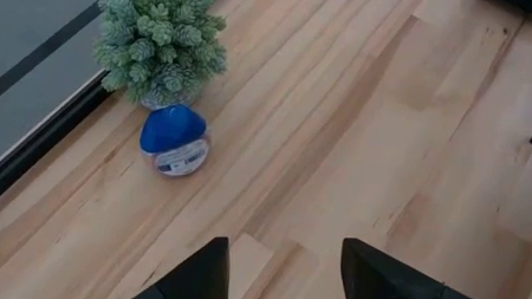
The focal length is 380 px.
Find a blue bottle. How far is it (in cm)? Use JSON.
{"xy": [174, 141], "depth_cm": 38.4}
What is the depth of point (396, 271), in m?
0.083
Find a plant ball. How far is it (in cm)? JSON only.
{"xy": [161, 36], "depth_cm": 37.3}
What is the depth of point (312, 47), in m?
0.540
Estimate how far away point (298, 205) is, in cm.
44.6
